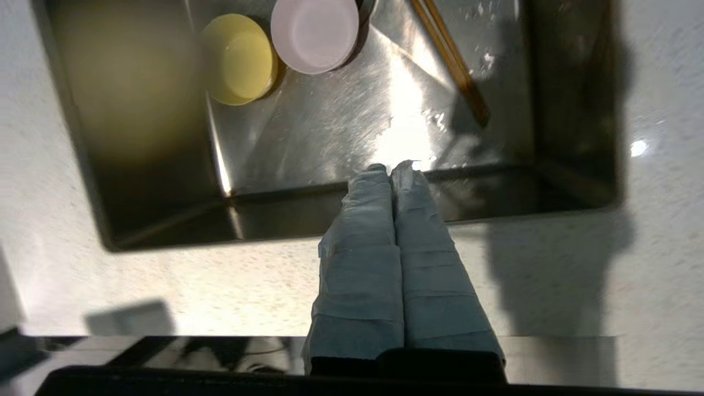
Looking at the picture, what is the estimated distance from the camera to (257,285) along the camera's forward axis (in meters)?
0.343

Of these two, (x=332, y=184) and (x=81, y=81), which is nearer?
(x=81, y=81)

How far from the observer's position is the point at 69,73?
385 mm

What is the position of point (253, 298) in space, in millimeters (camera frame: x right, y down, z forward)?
(-98, 97, 347)

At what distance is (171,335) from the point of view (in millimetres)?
384

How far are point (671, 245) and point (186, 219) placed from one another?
51.8cm

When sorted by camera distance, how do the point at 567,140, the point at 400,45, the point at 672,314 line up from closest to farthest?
the point at 672,314
the point at 567,140
the point at 400,45

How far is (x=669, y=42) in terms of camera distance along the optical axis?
22.5cm

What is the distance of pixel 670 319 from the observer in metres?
0.257

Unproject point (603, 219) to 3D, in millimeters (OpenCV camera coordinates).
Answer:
(182, 14, 256)

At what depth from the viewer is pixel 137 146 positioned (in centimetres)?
45.0

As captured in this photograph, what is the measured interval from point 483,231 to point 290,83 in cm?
36.7

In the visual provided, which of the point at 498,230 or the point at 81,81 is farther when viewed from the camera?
the point at 81,81

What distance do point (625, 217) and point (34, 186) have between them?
583mm

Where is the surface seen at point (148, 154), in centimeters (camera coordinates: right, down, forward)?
(-27.0, -6.0, 46.3)

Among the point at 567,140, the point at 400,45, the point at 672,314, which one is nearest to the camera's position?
the point at 672,314

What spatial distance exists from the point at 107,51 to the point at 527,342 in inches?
21.62

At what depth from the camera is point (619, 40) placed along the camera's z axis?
0.232 metres

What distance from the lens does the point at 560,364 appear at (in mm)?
288

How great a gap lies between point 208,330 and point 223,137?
0.313 metres

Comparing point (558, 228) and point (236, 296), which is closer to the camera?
point (558, 228)

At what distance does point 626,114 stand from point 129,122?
1.687 feet

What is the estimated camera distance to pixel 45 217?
406 millimetres
